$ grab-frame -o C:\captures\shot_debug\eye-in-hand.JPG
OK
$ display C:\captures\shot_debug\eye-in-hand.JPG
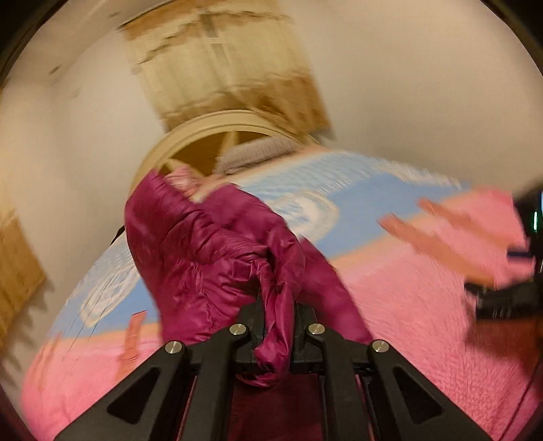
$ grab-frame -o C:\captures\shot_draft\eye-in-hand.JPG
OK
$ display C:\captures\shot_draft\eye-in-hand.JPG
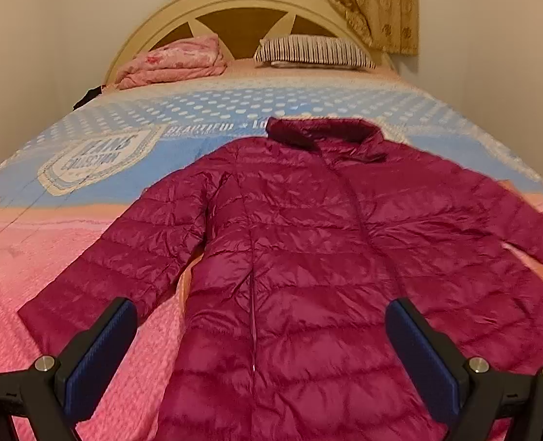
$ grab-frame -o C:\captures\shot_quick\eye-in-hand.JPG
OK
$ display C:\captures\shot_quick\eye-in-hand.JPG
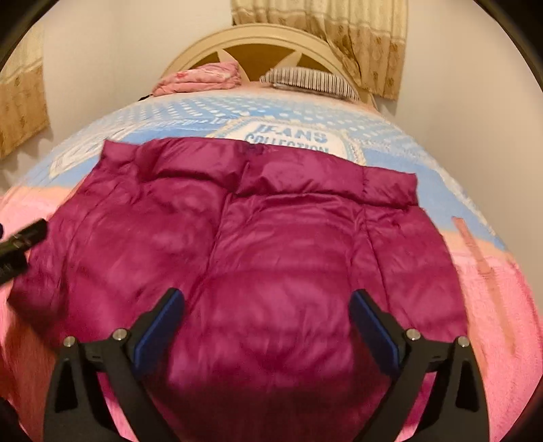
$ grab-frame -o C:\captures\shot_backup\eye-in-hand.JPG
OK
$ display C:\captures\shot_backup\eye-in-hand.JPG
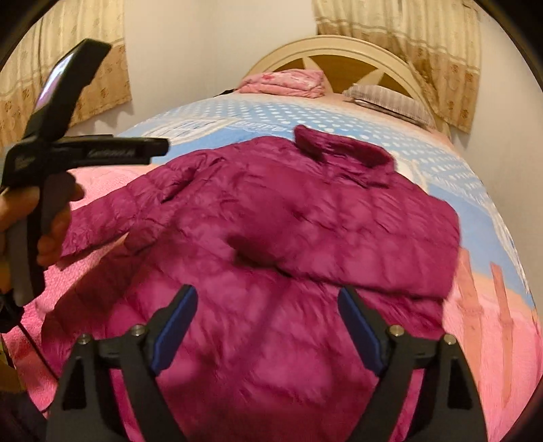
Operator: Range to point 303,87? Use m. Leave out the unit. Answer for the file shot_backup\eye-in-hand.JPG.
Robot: 1.08
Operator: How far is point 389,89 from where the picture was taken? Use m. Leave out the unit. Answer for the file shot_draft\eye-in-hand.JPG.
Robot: 1.08
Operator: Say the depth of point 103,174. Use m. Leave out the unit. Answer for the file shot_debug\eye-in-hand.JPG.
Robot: 1.48
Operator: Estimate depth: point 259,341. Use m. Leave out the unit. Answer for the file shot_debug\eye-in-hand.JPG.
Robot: 0.07
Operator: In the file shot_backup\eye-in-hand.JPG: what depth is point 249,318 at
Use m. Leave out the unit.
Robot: 0.16
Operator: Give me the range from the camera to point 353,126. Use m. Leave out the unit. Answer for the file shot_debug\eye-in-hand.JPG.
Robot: 1.72
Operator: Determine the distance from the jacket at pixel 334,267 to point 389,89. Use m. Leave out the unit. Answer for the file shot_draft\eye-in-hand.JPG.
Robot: 1.06
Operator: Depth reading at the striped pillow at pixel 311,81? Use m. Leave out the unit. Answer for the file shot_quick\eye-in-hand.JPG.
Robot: 1.03
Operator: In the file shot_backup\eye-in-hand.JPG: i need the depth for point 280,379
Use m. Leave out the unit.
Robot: 0.12
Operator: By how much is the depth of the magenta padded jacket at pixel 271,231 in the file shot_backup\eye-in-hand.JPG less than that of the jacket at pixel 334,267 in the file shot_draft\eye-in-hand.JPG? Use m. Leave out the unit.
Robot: 0.08
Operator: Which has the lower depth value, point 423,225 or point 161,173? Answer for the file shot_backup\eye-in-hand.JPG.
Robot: point 423,225
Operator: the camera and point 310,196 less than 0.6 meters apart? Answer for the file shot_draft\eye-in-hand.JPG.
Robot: yes
